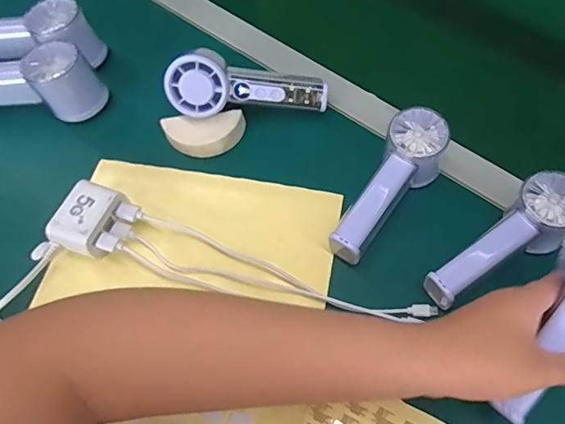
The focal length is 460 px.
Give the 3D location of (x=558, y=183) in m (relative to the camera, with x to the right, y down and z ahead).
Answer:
(0.237, -0.024, 0.367)

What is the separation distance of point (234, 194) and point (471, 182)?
0.236 m

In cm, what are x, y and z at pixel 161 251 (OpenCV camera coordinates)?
(-10.2, 3.5, 41.9)

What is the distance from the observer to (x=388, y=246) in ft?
1.464

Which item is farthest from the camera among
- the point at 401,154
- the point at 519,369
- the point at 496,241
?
the point at 401,154

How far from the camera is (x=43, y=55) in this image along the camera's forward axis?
48.4cm

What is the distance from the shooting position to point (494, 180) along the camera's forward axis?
450mm

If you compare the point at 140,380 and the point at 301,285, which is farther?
the point at 301,285

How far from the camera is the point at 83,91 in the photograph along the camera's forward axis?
1.601 ft

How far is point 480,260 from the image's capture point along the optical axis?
0.355 meters

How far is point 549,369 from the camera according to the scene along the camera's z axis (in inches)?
10.24

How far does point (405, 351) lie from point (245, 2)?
1.826 meters

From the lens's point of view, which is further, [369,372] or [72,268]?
[72,268]

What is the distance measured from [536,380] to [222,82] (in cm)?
36.2

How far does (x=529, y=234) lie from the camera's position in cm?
36.2

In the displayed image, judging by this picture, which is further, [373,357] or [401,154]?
[401,154]

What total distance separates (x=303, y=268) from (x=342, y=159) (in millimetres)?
147

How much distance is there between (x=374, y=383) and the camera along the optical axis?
0.873 feet

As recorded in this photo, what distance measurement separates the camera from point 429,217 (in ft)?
1.460

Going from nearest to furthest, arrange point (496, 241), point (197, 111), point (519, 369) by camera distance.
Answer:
point (519, 369), point (496, 241), point (197, 111)

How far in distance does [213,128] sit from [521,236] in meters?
0.305

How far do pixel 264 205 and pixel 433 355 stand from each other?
0.731 ft

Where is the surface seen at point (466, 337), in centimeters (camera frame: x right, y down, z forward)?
(11.0, 7.5, 26.2)
